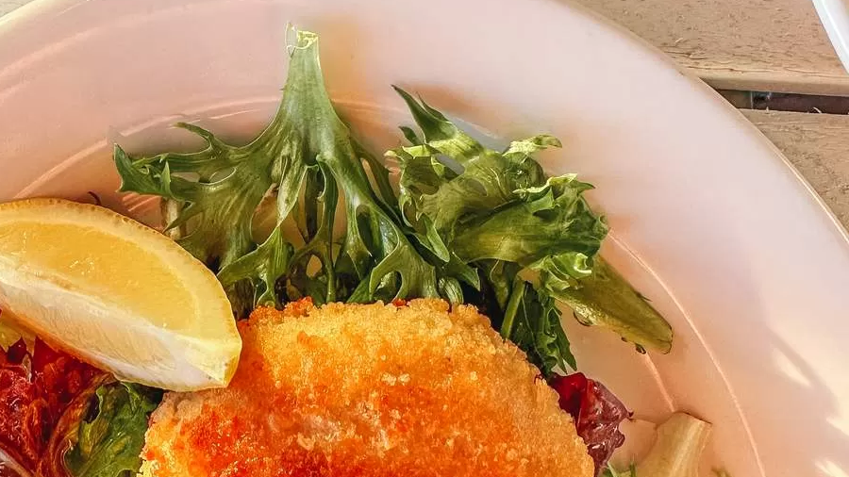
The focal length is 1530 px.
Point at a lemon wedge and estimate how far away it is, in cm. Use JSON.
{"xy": [89, 287], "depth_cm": 30.8}
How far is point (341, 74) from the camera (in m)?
0.315
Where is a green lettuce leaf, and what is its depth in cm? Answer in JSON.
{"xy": [290, 206], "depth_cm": 31.5}
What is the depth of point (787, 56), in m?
0.332
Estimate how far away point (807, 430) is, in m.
0.321
